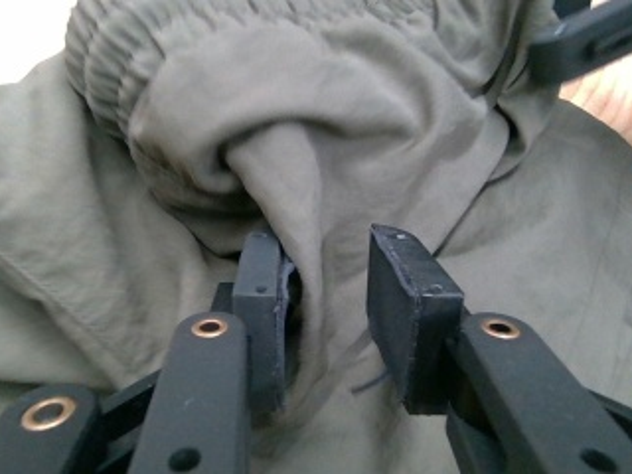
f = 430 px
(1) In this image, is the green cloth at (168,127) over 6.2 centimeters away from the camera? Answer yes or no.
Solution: Yes.
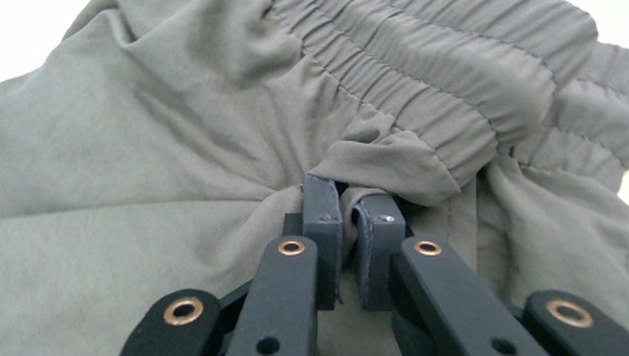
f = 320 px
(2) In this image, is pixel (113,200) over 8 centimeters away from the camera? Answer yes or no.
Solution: Yes.
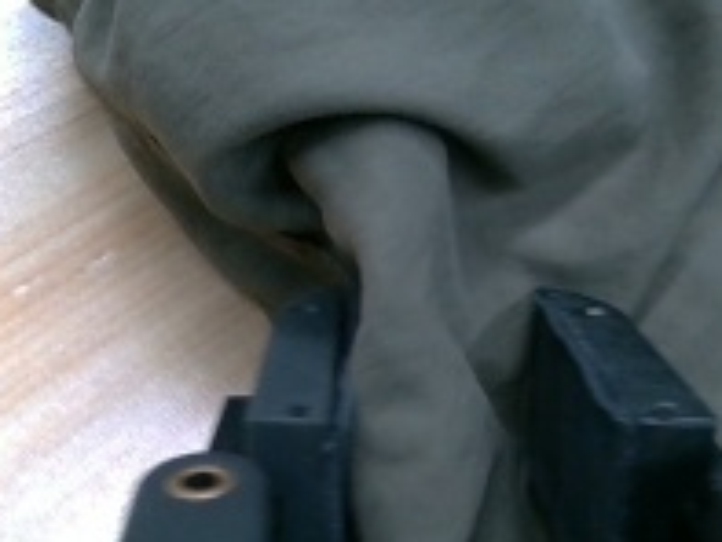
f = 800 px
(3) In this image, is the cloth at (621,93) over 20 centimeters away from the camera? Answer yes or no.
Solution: No.
